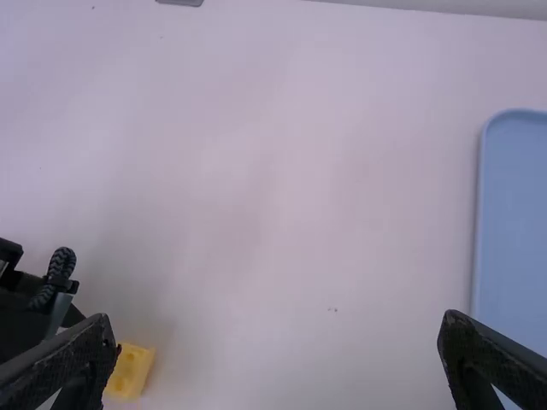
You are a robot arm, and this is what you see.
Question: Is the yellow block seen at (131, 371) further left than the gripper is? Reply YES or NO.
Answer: YES.

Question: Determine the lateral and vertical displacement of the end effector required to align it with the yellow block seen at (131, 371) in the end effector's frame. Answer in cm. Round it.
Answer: Shift 10 cm to the left and 12 cm down.

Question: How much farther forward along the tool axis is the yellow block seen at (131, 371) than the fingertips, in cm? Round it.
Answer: I'd say 8 cm.

